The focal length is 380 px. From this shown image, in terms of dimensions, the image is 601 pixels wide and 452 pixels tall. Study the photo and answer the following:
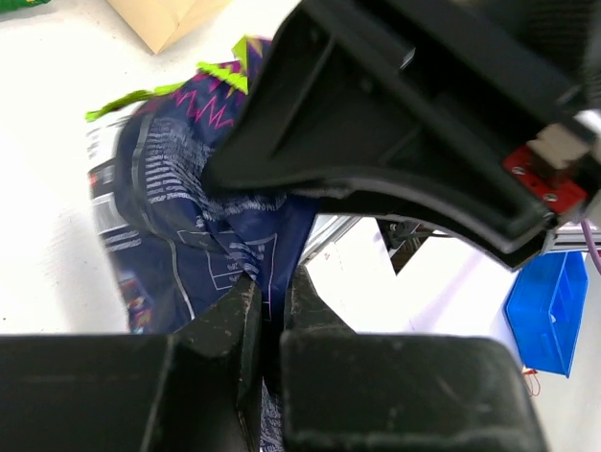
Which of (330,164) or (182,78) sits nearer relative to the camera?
(330,164)

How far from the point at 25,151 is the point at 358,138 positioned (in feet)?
0.95

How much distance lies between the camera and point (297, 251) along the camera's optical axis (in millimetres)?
123

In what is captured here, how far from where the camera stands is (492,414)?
3.0 centimetres

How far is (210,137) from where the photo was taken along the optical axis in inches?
5.95

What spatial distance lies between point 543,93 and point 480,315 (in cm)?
77.8

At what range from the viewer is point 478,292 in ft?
2.51

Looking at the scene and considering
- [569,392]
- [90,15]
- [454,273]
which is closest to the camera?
[90,15]

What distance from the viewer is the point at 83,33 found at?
1.033 ft

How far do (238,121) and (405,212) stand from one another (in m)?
0.07

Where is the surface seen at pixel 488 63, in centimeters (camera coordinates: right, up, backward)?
(4.5, 3.9, -9.1)

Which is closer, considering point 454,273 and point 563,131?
point 563,131

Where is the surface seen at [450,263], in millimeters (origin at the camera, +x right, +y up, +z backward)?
(278, -69, -698)

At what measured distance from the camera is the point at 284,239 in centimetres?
12.7

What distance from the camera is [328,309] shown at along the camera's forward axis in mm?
97

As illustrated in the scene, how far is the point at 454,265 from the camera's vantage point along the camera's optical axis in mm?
706

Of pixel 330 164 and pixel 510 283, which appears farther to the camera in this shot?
pixel 510 283

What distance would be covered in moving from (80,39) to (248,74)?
25.5 cm

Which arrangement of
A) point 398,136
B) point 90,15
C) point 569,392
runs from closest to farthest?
point 398,136 → point 90,15 → point 569,392

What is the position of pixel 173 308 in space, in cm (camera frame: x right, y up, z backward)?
(-5.3, -3.4, -15.5)

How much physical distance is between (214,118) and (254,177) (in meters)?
0.04

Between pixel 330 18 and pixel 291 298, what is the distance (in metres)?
0.08

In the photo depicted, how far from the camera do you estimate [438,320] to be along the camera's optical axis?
0.66 metres
